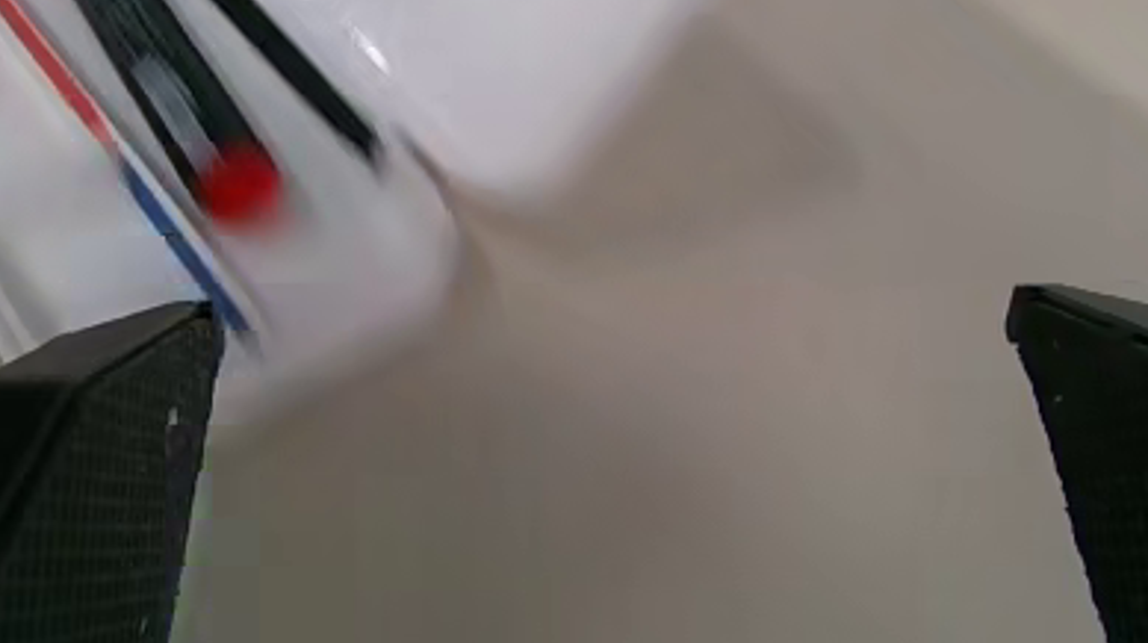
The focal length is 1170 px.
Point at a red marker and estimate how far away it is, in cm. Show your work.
Position in the image: (225, 163)
Opposite edges: (115, 64), (179, 22)
Span in the image = sqrt((179 - 115)**2 + (64 - 22)**2) = 77 px
Actual span ~ 1.8 cm
Distance = focal length * actual span / span in the image = 1170 * 1.8 / 77 = 27.4 cm
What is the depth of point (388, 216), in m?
0.252
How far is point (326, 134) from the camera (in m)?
0.265
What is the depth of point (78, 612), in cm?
7.1
